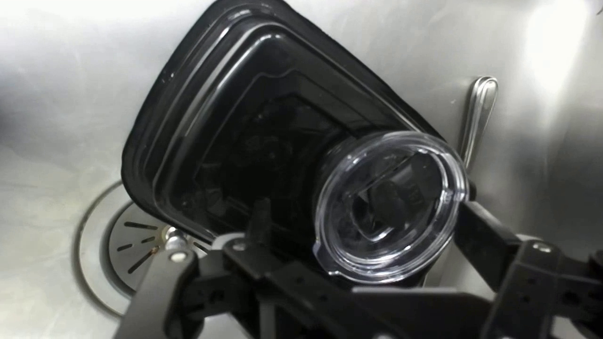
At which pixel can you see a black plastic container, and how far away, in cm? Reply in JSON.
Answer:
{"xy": [263, 117], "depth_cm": 18.2}

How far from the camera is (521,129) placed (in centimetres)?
27.6

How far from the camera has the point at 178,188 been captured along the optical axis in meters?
0.183

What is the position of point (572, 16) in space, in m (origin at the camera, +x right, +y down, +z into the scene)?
(0.195, -0.111, 0.249)

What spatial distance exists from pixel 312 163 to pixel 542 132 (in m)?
0.194

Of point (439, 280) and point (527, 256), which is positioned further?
point (439, 280)

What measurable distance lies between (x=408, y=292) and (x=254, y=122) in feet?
0.384

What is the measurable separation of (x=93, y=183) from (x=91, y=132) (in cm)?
3.0

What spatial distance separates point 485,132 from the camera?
27.7 centimetres

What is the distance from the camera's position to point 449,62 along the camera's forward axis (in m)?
0.247

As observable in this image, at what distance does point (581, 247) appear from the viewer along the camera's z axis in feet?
0.784

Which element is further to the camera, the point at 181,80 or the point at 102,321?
the point at 102,321

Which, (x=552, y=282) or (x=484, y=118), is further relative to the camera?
(x=484, y=118)

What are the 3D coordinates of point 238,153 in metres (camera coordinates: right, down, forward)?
(-0.033, -0.009, 0.184)

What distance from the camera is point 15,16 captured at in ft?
0.523

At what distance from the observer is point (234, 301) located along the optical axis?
4.57 inches

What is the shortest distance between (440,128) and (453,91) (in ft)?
0.095

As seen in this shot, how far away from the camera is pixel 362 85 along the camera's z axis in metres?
0.200

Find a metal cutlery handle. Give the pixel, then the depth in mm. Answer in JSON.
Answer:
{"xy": [479, 113], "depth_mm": 269}

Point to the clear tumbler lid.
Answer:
(391, 207)

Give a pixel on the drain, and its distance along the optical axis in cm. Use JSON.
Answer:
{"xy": [132, 240], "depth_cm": 21.8}
